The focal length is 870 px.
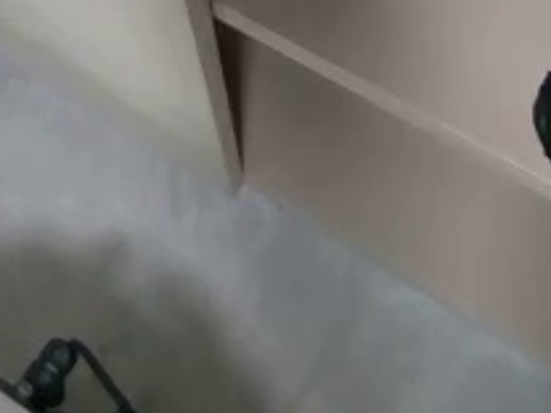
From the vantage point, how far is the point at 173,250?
821mm

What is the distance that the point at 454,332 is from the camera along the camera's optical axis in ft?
2.55

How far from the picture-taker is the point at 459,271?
2.238 ft

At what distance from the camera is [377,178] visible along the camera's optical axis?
0.70 m

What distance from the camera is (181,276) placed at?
817 millimetres

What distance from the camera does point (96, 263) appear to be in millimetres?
834

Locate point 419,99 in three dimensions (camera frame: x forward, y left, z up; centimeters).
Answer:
(43.1, -6.8, 5.3)

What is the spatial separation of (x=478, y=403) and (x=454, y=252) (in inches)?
5.72

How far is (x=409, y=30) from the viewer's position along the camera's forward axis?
441 millimetres

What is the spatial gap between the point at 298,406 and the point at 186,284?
14.6cm

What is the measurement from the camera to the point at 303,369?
30.70 inches

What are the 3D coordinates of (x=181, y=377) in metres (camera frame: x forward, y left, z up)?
(0.801, 0.087, -0.154)

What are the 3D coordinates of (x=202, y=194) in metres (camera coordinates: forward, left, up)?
(0.826, 0.071, 0.012)

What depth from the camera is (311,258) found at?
2.618 ft

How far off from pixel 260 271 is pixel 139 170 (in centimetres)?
15.4
